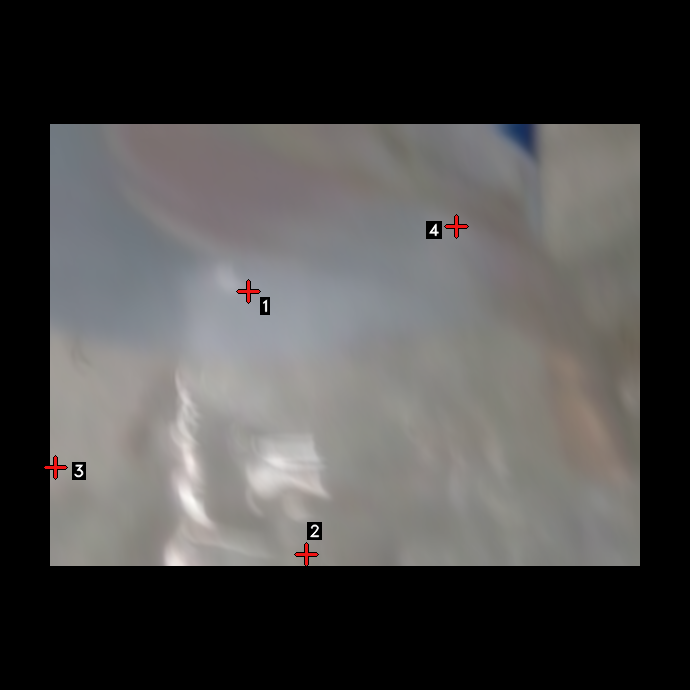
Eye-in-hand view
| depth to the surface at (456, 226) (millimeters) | 163 |
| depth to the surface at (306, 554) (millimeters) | 178 |
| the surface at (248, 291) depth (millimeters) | 164 |
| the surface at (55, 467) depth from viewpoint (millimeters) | 170 |
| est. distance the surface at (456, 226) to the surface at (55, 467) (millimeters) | 97 |
